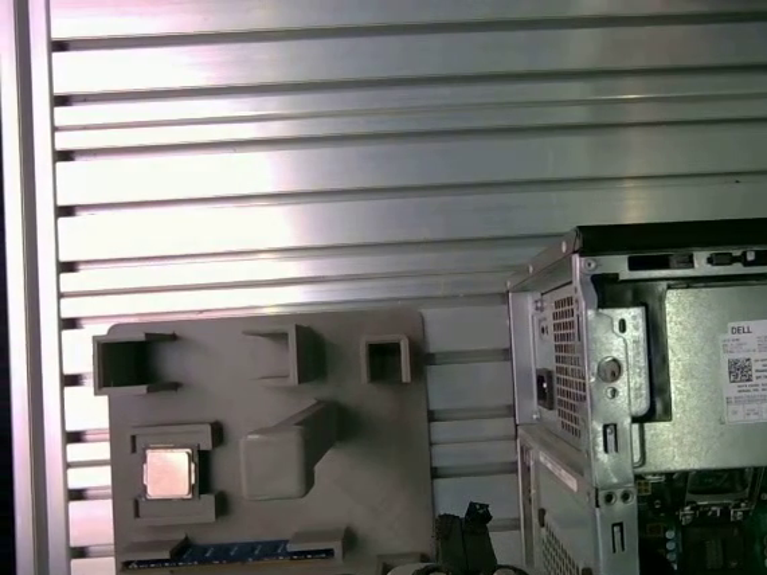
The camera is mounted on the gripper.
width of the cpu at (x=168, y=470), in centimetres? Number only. 3.4
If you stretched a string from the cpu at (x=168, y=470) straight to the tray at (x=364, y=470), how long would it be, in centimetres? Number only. 13.0
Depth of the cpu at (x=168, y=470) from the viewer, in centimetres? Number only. 35.1
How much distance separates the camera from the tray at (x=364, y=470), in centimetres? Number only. 36.8
